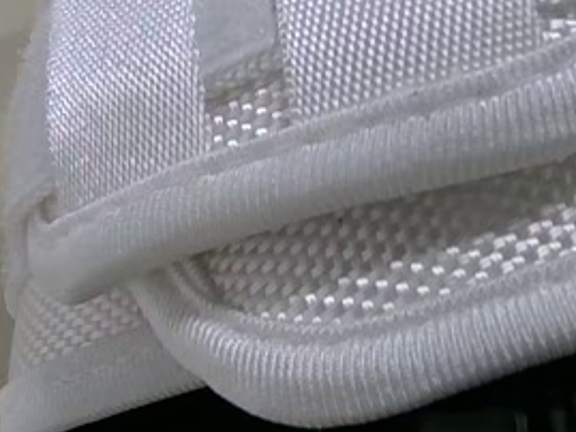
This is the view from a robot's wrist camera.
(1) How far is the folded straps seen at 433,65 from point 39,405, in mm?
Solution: 54 millimetres
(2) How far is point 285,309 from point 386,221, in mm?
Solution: 10 millimetres
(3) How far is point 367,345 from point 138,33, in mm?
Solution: 35 millimetres
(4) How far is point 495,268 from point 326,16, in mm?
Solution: 24 millimetres
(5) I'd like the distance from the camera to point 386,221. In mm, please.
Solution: 64 millimetres
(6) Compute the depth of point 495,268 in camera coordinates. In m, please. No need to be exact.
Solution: 0.06 metres
